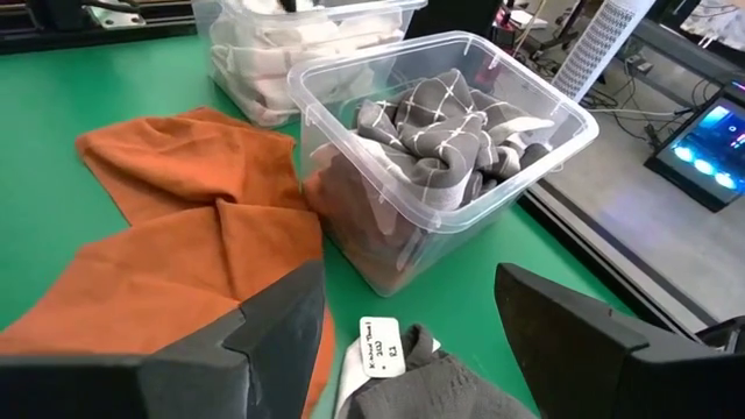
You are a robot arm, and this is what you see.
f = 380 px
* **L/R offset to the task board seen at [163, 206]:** no task board in view
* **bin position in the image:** [467, 221]
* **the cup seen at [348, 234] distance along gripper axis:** no cup in this image
